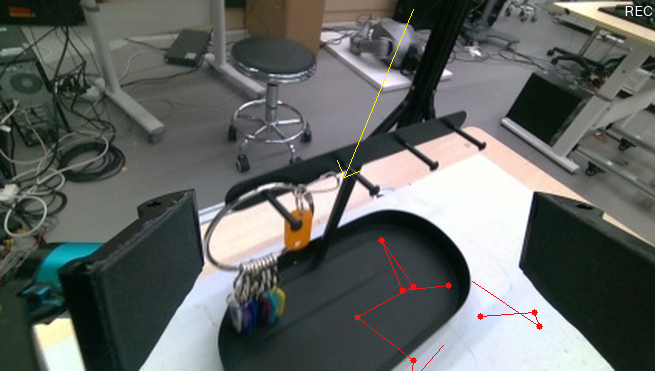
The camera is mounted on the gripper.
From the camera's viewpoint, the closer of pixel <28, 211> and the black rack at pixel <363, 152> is the black rack at pixel <363, 152>.
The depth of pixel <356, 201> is 0.49 meters.
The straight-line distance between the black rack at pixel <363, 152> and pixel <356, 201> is 0.23 meters.
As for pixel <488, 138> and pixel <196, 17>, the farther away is pixel <196, 17>.
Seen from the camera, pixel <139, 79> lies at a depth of 1.76 meters.
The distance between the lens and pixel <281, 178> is 0.23 meters.
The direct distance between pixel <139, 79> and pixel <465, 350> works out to 1.95 meters.
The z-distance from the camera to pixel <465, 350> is 0.35 meters.
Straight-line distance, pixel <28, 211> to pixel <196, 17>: 1.13 meters.
